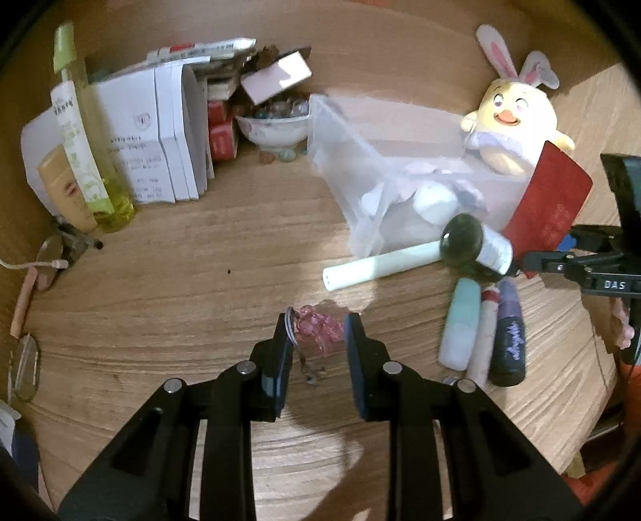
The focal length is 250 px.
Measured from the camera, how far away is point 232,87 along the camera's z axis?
0.635 ft

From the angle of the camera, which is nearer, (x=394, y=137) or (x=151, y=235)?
(x=151, y=235)

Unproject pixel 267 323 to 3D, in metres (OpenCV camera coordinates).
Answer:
(-0.032, 0.039, 0.145)

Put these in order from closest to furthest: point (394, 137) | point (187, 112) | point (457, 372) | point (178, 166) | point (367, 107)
point (457, 372) → point (187, 112) → point (178, 166) → point (367, 107) → point (394, 137)

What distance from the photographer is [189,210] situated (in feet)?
0.674

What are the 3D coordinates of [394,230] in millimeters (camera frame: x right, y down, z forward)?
(50, -20, 161)

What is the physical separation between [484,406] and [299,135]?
278mm

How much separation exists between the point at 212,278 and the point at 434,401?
6.02 inches

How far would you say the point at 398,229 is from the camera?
6.36 inches

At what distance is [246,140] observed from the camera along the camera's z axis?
284 mm

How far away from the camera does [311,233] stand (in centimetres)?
19.6

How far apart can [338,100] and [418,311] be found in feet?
0.707

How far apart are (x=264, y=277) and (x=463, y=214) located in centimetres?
15.0

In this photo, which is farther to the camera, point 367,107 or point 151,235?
point 367,107

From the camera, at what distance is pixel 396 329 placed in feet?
0.487

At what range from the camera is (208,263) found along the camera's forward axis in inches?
6.71

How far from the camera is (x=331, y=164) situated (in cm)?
20.2
